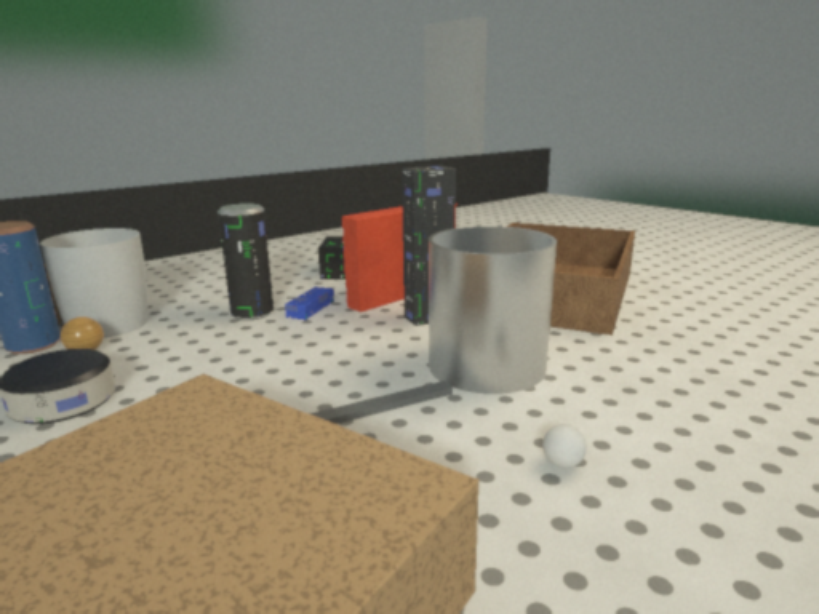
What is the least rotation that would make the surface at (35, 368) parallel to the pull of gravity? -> about 90 deg
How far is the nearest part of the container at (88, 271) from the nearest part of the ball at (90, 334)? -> about 1.6 cm
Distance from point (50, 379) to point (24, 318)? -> about 16.8 cm
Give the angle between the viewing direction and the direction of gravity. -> about 70 deg
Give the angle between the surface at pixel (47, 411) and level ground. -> about 89 deg
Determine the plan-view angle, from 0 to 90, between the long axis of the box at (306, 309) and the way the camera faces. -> about 21 deg
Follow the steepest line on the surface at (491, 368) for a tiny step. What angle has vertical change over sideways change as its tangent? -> about 90 deg
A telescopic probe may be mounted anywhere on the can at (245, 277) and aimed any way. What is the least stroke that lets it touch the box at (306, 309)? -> about 2.1 cm
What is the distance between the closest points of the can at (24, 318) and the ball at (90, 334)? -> about 2.6 cm
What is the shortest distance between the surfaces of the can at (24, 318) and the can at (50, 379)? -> about 9.7 cm
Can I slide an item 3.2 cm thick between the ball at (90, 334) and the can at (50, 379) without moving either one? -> yes
